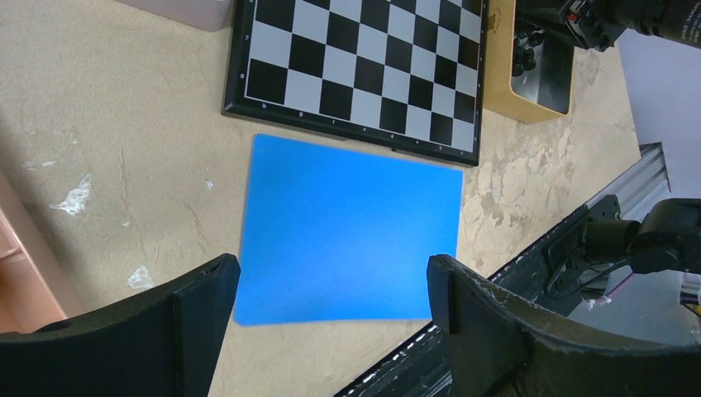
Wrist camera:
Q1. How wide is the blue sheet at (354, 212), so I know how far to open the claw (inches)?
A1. roughly 6.2 inches

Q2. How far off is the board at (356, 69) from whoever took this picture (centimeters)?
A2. roughly 32.9 centimeters

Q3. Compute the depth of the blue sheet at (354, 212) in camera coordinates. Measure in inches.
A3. roughly 13.3 inches

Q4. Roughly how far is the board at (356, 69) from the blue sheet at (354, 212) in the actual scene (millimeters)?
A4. roughly 133 millimeters

